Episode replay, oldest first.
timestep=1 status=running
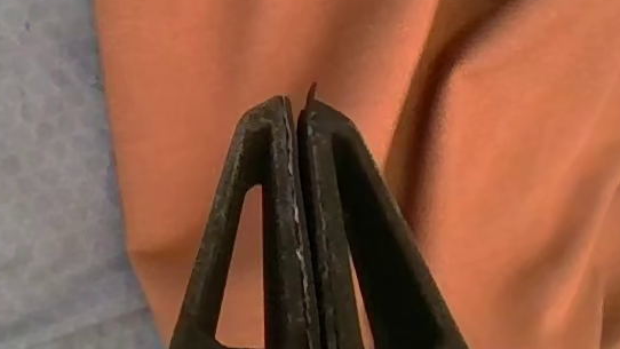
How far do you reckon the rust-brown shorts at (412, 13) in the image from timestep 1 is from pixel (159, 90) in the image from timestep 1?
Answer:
8.5cm
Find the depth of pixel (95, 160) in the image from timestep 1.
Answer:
24.1cm
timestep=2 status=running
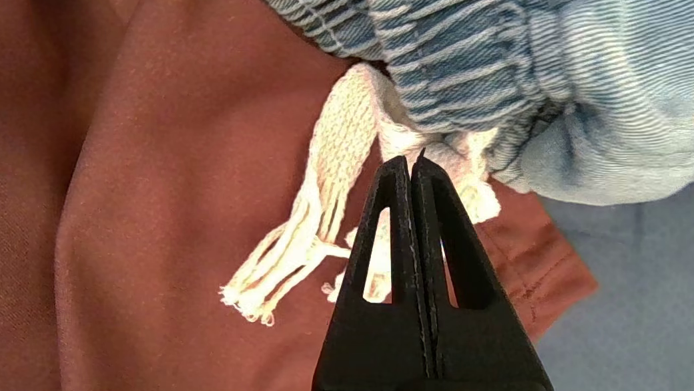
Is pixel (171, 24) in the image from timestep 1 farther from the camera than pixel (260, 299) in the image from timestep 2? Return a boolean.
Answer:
true
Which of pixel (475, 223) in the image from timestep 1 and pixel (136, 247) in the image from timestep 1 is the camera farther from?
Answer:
pixel (475, 223) in the image from timestep 1
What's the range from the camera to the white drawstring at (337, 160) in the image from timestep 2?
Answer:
17.1cm
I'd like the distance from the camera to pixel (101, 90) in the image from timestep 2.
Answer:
14.7cm
